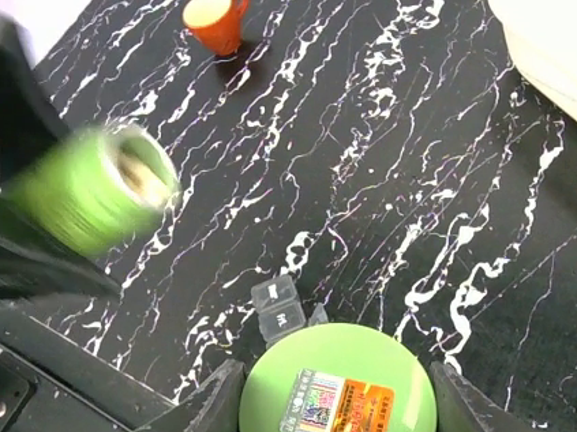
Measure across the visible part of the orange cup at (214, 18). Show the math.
True size: about 7.0 cm
Edge pixels: (183, 12), (242, 24)
Size in the image = sqrt((242 - 183)^2 + (24 - 12)^2) = 60 px
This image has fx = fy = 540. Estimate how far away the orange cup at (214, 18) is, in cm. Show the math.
Distance from the camera = focal length * true size / size in the image = 540 * 7.0 / 60 = 63.0 cm
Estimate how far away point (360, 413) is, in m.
0.13
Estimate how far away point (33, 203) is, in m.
0.25
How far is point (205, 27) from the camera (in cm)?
61.7
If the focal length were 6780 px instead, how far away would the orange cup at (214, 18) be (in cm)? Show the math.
Distance from the camera = focal length * true size / size in the image = 6780 * 7.0 / 60 = 791.0 cm
